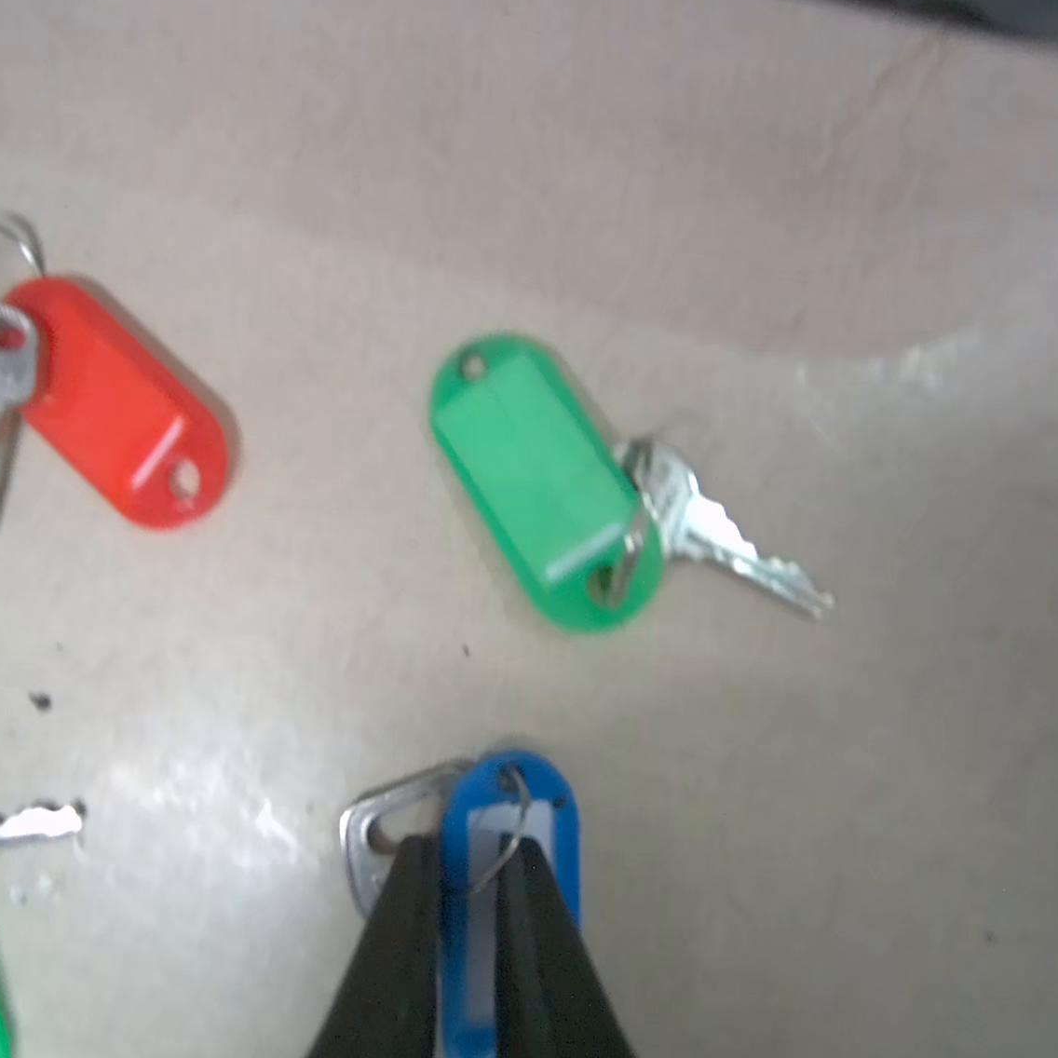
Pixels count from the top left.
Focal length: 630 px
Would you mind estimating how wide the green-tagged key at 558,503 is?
2.3 cm.

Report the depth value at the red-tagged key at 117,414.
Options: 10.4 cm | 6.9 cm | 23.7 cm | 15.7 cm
10.4 cm

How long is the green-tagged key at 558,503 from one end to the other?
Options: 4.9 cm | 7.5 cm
4.9 cm

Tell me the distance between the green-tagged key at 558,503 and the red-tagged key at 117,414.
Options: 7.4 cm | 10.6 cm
7.4 cm

